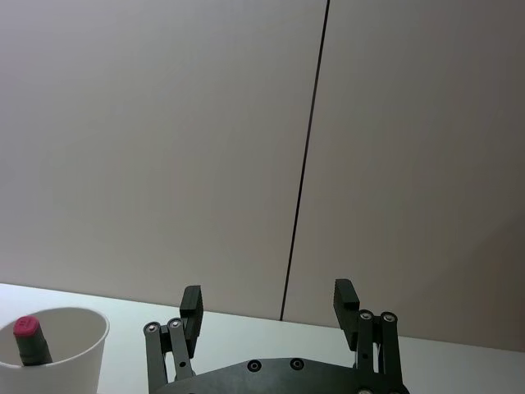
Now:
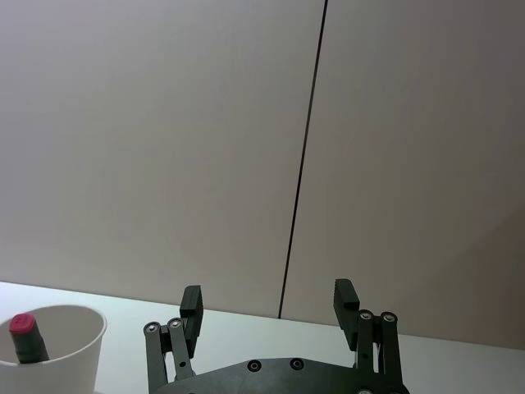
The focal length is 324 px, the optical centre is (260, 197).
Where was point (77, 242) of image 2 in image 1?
[78, 243]
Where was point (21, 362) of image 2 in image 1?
[25, 364]
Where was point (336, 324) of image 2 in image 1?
[337, 325]
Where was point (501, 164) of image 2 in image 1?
[501, 167]
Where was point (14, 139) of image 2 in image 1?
[15, 140]
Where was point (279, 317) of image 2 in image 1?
[280, 319]
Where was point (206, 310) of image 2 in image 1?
[206, 311]
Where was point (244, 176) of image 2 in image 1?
[246, 178]
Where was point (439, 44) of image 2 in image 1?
[440, 48]
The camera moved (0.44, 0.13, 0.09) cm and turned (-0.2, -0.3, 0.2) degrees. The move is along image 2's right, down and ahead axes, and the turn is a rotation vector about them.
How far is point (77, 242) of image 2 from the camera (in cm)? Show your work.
Same point in image 1: (78, 243)
Lens distortion: small
Corrected for the turn = (78, 243) rotated by (0.2, 0.3, -0.2) degrees = (80, 242)
Disparity in x = 80 - 77 = 3 px, too small to triangulate
Estimated depth ≈ 53.7 cm
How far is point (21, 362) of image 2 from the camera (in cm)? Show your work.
Same point in image 1: (25, 364)
Lens distortion: small
Corrected for the turn = (25, 364) rotated by (0.2, 0.3, -0.2) degrees = (29, 363)
Disparity in x = 29 - 21 = 8 px, too small to triangulate
Estimated depth ≈ 23.6 cm
